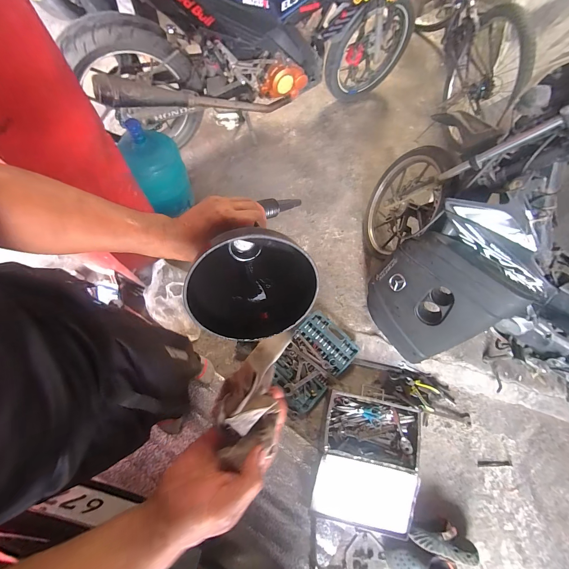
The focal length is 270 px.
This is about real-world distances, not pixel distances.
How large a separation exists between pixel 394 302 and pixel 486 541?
1.004 m

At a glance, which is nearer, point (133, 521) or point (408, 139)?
point (133, 521)

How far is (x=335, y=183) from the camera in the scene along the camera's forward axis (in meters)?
1.599

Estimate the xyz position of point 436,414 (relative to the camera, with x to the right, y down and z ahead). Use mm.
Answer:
(688, 588, 1238)

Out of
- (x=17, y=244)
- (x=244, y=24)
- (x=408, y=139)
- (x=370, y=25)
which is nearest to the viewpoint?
(x=17, y=244)

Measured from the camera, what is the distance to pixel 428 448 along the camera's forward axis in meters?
1.203

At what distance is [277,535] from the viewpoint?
1.091 m

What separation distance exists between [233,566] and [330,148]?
1905mm

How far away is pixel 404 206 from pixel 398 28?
3.808 ft

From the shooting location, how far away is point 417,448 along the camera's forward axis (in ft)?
3.658

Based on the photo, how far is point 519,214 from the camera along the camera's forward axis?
0.813m

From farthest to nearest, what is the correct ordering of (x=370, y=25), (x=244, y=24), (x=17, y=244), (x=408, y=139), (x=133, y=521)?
1. (x=408, y=139)
2. (x=370, y=25)
3. (x=244, y=24)
4. (x=17, y=244)
5. (x=133, y=521)

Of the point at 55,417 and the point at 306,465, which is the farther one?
the point at 306,465

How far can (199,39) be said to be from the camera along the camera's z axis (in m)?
1.037

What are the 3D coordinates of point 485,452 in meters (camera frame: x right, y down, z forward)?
(0.887, 0.741, 1.212)

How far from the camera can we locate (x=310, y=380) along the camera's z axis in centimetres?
121.0

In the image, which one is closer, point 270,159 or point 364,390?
point 364,390

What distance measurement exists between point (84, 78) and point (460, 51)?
204.8 centimetres

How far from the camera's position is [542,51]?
5.094 feet

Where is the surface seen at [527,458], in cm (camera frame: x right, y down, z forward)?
(107.5, 76.8, 121.4)

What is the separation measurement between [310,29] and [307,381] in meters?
1.604

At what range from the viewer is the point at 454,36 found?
5.667 feet

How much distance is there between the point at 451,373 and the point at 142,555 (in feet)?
4.640
